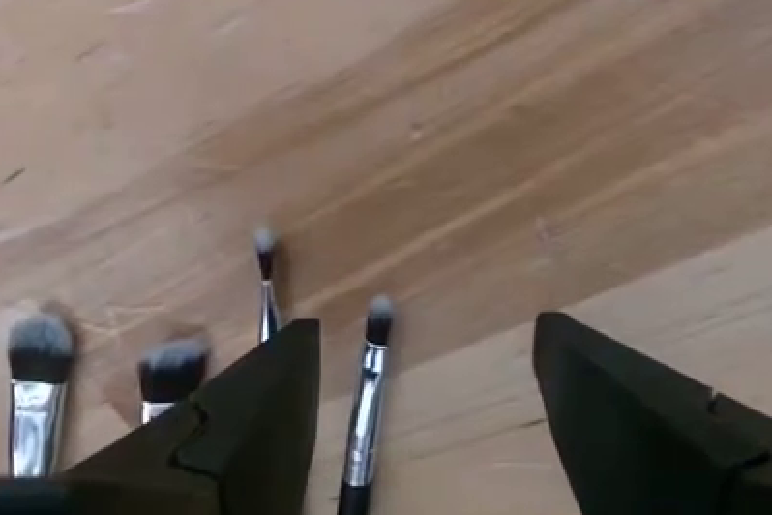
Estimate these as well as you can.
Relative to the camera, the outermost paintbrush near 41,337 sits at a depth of 9.6cm.
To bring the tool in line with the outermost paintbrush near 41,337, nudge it left.
